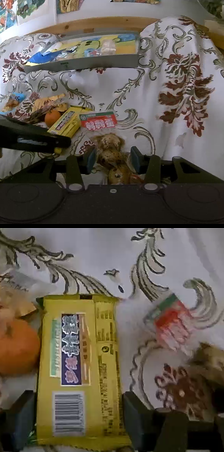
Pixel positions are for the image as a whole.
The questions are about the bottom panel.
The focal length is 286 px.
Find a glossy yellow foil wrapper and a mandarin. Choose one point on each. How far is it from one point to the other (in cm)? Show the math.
Glossy yellow foil wrapper: pixel (79, 367), depth ≈ 16.0 cm
Mandarin: pixel (12, 346), depth ≈ 16.2 cm
Offset across the image ≈ 4.0 cm
Depth offset = 16.2 - 16.0 = 0.2 cm
Total distance = sqrt(offset across the image^2 + depth offset^2) = sqrt(4.0^2 + 0.2^2) = 4.0 cm
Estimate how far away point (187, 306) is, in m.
0.21
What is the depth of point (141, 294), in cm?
21.9
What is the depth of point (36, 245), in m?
0.22
